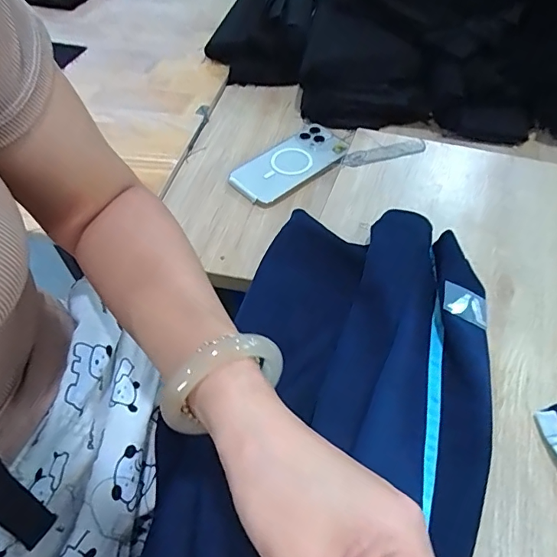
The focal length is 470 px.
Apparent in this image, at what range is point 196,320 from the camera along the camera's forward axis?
254 millimetres

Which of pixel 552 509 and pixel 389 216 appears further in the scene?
pixel 389 216

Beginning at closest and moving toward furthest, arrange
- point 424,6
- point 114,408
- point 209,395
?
1. point 209,395
2. point 114,408
3. point 424,6

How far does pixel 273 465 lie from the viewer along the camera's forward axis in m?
0.196

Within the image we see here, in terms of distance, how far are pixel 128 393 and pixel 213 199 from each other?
28.0 centimetres

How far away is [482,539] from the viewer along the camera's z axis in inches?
12.33

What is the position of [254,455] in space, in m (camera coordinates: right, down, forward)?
(-0.010, 0.075, 0.198)

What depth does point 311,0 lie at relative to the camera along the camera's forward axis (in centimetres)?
71.0

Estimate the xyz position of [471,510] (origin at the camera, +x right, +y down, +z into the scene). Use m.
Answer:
(0.137, 0.165, 0.332)

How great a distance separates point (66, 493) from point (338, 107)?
0.564 meters

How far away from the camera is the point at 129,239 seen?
314 millimetres

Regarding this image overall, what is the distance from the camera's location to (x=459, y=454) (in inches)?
14.03

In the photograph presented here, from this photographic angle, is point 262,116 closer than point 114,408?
No

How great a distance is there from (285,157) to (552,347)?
378 millimetres

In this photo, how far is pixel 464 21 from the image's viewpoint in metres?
0.605

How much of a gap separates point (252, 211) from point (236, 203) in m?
0.024

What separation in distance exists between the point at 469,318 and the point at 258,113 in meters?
0.455

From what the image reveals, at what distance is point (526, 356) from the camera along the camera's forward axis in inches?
15.74

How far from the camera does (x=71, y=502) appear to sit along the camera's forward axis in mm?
335

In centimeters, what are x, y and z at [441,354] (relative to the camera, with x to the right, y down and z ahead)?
(13.9, 6.5, 39.8)

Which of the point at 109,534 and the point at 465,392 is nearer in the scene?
the point at 109,534

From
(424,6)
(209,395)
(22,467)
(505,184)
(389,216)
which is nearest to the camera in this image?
(209,395)

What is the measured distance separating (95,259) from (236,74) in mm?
516
